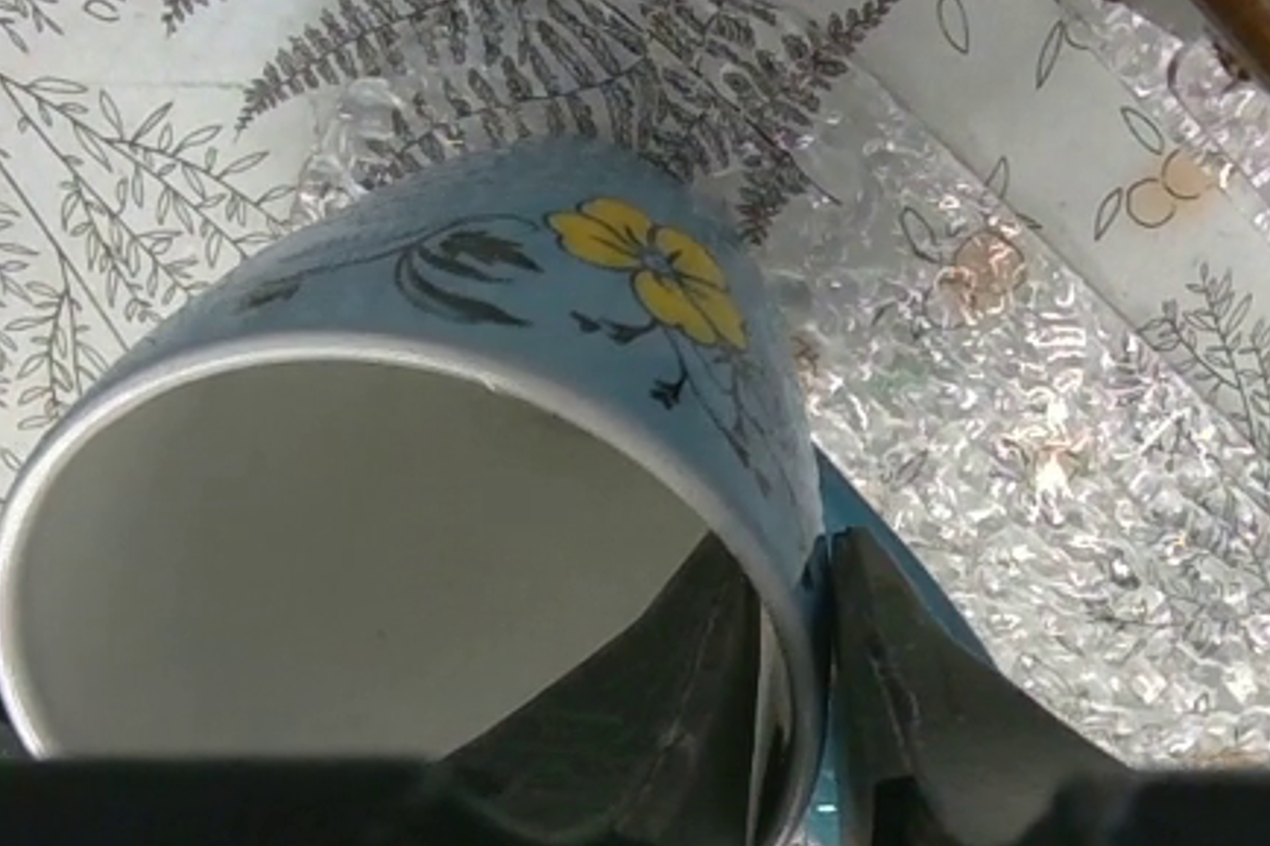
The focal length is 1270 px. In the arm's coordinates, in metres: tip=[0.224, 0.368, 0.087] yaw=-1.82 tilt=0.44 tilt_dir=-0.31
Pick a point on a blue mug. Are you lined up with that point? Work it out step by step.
Blue mug: at (387, 478)
Going straight down, the gripper lands at: (784, 311)
Gap right in the image ≈ -0.054 m
Gap up in the image ≈ 0.000 m
Image right, in the arm's axes = (cos(yaw), sin(yaw)) = (cos(-1.82), sin(-1.82)) = (-0.247, -0.969)
Image up, in the arm's axes = (-sin(yaw), cos(yaw)) = (0.969, -0.247)
Move = gap right × image right + gap up × image up = -0.054 × (-0.247, -0.969) + 0.000 × (0.969, -0.247) = (0.013, 0.052) m
New position = tip + move = (0.224, 0.368) + (0.013, 0.052) = (0.237, 0.420) m
Length of the move = √(0.013² + 0.052²) = 0.054 m
Lined up (within 0.02 m)? 0.054 ≥ 0.02, so no
